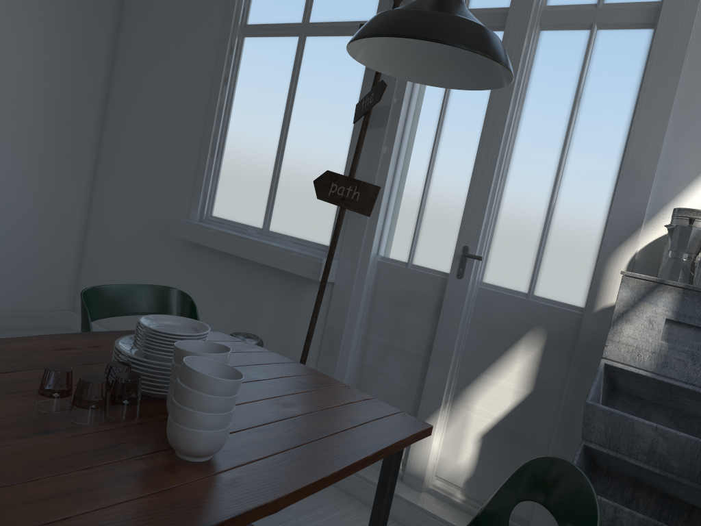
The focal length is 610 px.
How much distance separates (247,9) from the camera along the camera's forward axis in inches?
171

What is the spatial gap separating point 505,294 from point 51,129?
4.00 metres

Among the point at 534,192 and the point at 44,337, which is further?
the point at 534,192

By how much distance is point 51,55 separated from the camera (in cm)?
488

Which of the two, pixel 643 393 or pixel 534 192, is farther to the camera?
pixel 534 192

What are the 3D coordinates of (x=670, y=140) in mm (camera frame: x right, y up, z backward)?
(1381, 575, -2619)

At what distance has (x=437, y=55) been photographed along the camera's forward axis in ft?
8.44

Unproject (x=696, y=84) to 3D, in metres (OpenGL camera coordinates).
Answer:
(1.46, 0.80, -2.57)

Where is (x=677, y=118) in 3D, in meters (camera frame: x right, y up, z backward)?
(1.40, 0.67, -2.61)

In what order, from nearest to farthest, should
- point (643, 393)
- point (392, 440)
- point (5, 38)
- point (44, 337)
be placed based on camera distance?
point (392, 440), point (44, 337), point (643, 393), point (5, 38)

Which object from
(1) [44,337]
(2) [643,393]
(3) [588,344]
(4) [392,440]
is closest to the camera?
(4) [392,440]

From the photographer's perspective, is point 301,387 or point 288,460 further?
point 301,387

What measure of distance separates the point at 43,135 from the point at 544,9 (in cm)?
399

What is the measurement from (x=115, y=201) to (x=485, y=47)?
3.95 m

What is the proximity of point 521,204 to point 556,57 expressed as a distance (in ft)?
2.42

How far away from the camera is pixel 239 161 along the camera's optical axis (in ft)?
14.2

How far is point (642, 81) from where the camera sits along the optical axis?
271cm

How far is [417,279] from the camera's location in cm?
339

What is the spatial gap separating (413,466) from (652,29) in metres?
2.44

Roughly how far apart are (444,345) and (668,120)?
1.48m

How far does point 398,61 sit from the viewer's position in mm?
2596

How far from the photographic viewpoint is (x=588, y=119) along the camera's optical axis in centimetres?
289

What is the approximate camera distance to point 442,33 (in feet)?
6.65
